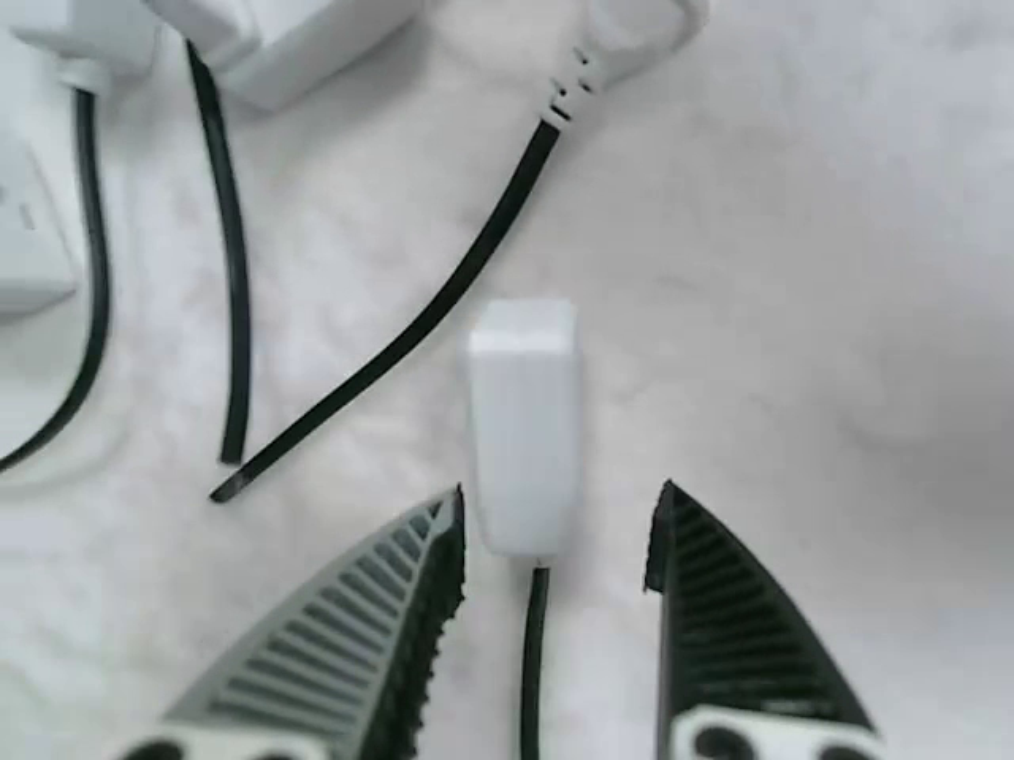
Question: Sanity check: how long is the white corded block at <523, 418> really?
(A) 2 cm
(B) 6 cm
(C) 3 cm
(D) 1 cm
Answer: (B) 6 cm

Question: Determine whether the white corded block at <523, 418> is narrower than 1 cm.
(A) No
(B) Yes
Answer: (A) No

